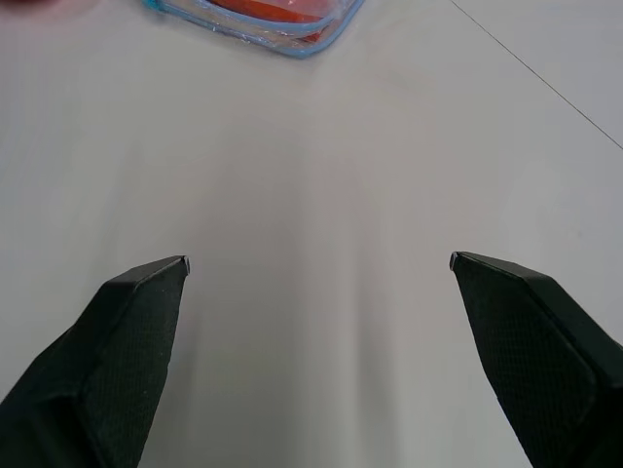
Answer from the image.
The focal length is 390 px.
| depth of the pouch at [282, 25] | 25.7 cm |
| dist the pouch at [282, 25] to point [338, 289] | 18.4 cm |
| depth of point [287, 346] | 17.0 cm |
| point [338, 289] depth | 18.3 cm |
